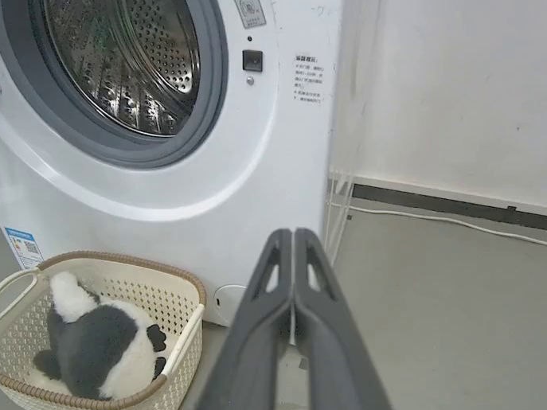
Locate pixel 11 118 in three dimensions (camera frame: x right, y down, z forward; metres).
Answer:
(-0.397, -0.132, 0.601)

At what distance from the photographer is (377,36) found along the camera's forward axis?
2.809 feet

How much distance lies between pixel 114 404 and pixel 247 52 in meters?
0.43

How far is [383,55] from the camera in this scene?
873mm

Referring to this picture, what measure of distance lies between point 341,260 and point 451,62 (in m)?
0.49

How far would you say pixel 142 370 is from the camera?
22.15 inches

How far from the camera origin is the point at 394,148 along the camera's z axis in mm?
975

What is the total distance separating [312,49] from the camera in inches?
15.31

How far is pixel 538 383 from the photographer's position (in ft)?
2.04

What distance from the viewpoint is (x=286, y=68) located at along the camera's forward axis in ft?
1.34

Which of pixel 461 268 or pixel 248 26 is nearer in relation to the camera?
pixel 248 26

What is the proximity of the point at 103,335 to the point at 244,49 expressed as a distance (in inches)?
17.09

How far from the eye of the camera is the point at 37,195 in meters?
0.65

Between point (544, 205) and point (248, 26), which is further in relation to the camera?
point (544, 205)

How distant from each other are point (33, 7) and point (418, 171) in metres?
0.85

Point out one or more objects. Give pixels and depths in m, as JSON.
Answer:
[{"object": "cream perforated basket", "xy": [16, 318], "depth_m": 0.598}, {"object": "white washing machine", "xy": [150, 205], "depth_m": 0.598}]

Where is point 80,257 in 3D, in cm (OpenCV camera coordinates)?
(-32.1, 8.8, 65.6)

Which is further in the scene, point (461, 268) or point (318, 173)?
point (461, 268)
